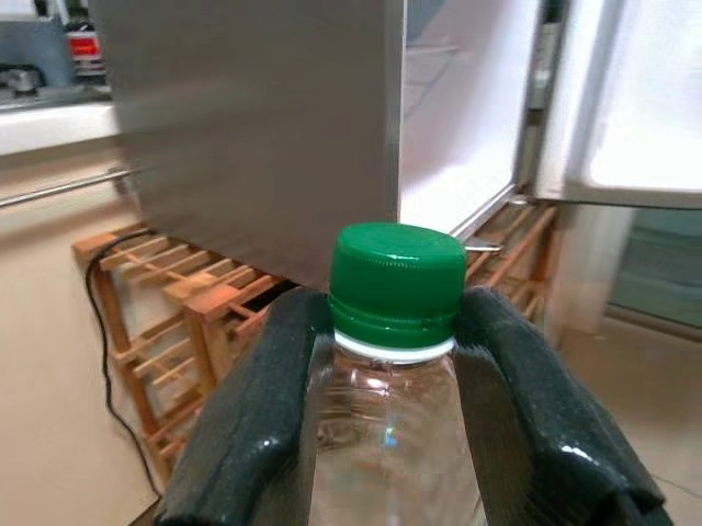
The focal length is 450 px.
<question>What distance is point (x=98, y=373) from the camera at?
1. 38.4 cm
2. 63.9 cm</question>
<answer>2</answer>
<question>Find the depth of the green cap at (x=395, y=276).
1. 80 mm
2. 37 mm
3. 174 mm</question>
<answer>1</answer>
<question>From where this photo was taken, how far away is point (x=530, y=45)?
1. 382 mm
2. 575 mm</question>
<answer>2</answer>
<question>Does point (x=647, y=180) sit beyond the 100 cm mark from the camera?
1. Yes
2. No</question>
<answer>2</answer>
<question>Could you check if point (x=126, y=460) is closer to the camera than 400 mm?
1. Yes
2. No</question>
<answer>2</answer>
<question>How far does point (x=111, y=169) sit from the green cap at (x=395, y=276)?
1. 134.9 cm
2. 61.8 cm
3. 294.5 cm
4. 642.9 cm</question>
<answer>2</answer>
